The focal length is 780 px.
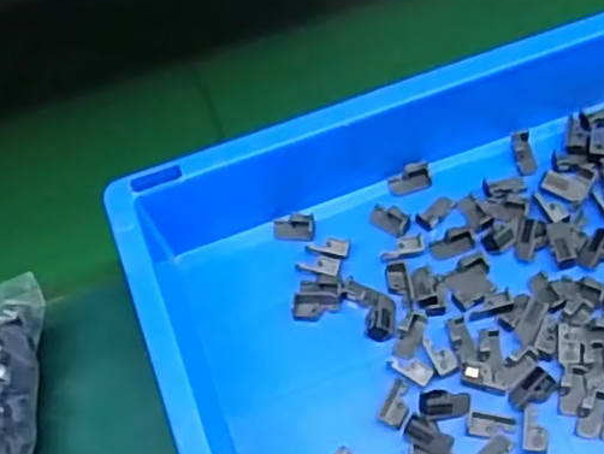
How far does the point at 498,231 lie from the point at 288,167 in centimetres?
11.1

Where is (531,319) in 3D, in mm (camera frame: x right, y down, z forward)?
(106, 43, 353)

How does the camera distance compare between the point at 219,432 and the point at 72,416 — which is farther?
the point at 72,416

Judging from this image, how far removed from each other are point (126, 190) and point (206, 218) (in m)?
0.047

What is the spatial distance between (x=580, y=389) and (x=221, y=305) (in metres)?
0.175

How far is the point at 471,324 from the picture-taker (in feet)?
1.179

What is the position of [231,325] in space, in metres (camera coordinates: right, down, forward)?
(-0.033, 0.048, 0.381)

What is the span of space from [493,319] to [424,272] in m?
0.041

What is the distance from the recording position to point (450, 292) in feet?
1.199

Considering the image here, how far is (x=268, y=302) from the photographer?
386 millimetres

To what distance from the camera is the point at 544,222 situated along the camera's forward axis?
37.8 cm

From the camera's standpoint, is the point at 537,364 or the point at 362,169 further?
the point at 362,169

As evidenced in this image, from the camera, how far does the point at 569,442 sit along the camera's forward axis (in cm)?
32.7

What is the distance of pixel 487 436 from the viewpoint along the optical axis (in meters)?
0.333

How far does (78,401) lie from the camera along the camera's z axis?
1.290 ft

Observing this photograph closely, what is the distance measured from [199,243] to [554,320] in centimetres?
17.6

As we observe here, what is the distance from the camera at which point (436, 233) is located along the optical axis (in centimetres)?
38.8

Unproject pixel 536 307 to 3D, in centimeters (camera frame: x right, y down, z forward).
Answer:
(10.9, 3.7, 35.4)

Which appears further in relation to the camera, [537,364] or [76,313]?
[76,313]

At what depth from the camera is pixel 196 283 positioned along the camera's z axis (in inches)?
15.42

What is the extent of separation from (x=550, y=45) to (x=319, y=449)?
221 millimetres
